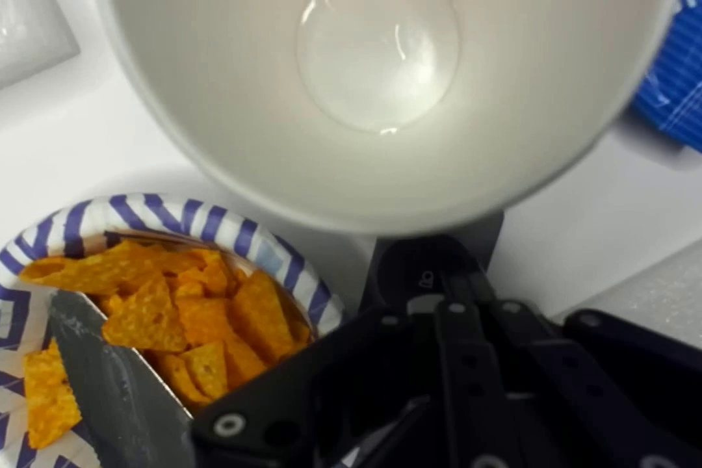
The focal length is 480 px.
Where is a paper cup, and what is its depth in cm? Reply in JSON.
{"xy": [377, 182], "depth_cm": 10.8}
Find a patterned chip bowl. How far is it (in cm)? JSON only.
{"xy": [0, 324], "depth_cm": 17.3}
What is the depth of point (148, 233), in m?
0.17
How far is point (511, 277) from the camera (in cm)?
19.9
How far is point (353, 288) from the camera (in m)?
0.20
